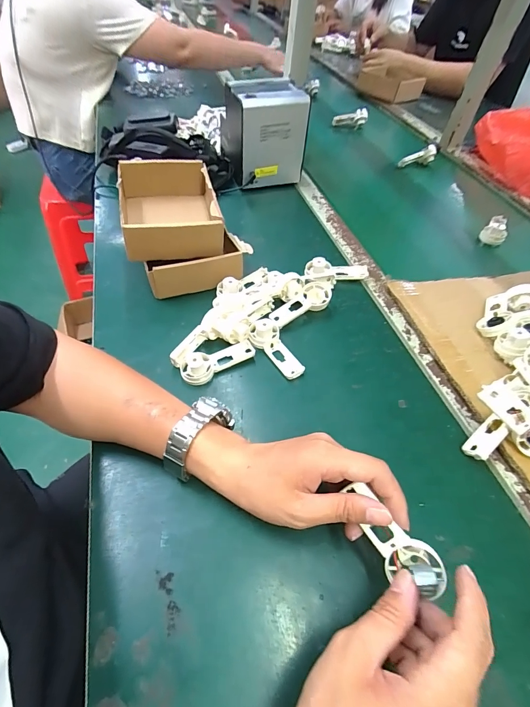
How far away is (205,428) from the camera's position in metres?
0.304

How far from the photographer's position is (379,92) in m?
1.261

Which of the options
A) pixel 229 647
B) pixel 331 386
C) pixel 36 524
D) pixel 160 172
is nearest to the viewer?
pixel 229 647

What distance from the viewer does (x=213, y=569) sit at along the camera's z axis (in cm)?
28.3

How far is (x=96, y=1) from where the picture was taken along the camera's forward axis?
880mm

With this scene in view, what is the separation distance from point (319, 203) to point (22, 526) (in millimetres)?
699

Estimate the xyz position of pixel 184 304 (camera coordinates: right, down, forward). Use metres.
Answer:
(-0.117, -0.067, 0.493)

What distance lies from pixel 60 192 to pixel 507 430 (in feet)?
4.373

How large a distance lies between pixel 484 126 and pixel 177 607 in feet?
3.943

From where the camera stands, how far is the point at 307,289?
1.622 ft

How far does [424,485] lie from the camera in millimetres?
344

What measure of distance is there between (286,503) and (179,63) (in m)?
1.239

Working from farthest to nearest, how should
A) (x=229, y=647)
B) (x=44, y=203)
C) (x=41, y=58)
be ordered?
(x=44, y=203) → (x=41, y=58) → (x=229, y=647)

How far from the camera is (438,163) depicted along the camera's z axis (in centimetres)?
95.7

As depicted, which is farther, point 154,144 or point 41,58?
point 41,58

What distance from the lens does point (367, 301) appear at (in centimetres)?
52.5

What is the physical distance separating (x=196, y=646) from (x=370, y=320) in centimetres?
41.7

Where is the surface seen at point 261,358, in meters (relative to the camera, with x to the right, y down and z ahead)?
(-0.005, 0.009, 0.434)

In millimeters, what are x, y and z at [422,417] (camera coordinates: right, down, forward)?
(177, 75, 397)

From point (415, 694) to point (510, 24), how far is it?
1185 millimetres

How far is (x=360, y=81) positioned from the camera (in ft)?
4.283

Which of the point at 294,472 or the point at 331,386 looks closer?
the point at 294,472

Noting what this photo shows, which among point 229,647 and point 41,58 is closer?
point 229,647
